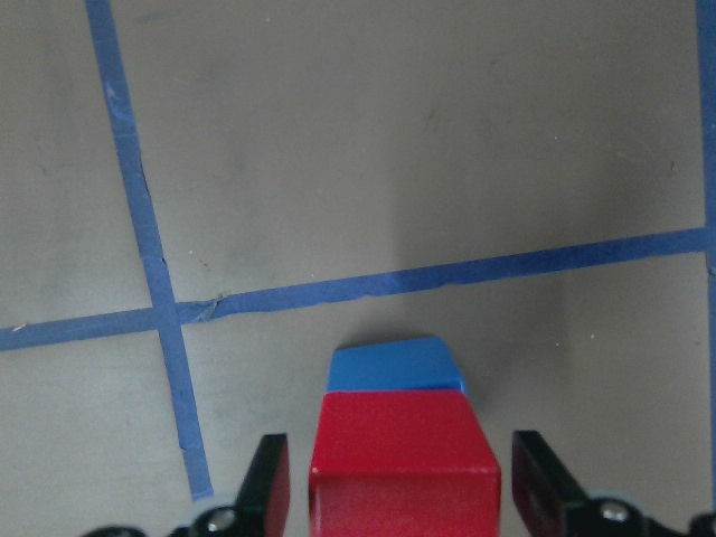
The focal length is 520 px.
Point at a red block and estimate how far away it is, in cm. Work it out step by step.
Location: (404, 464)
Edge pixels: (311, 463), (497, 463)
Apparent size = 497 - 311 = 186 px
Real size ≈ 4.8 cm
Distance from the camera = focal length * real size / apparent size = 520 * 4.8 / 186 = 13.4 cm
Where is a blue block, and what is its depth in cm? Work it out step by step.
Location: (414, 364)
Edge pixels: (331, 363), (456, 364)
Apparent size = sqrt((456 - 331)^2 + (364 - 363)^2) = 125 px
Real size ≈ 5.0 cm
Distance from the camera = focal length * real size / apparent size = 520 * 5.0 / 125 = 20.8 cm
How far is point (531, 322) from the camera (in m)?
0.224
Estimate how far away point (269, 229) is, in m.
0.218
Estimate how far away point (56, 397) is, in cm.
23.0
